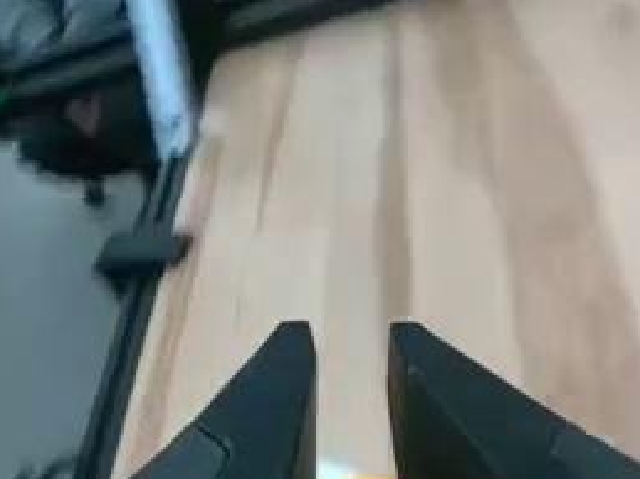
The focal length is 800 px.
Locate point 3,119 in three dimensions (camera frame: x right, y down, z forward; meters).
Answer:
(-0.263, -0.099, 0.647)

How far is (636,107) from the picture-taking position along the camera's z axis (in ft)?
1.34

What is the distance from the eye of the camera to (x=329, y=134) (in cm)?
48.3

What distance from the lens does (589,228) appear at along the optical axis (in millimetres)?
367

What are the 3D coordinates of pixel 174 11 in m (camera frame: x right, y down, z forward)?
(-0.101, -0.158, 0.545)

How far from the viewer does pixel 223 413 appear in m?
0.08

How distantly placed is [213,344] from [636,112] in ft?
0.79

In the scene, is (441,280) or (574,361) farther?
(441,280)

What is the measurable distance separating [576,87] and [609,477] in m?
0.40

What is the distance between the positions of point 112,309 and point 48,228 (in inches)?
66.36

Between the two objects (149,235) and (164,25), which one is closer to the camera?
(149,235)

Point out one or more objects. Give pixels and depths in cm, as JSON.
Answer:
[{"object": "table", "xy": [567, 183], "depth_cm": 39.0}]

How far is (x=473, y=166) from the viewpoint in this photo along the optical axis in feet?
1.38

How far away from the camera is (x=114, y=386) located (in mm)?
399

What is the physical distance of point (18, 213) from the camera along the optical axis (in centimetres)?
211.6

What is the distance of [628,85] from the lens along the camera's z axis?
0.42 metres

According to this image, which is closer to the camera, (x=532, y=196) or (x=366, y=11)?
(x=532, y=196)

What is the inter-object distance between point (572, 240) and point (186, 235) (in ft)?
0.69
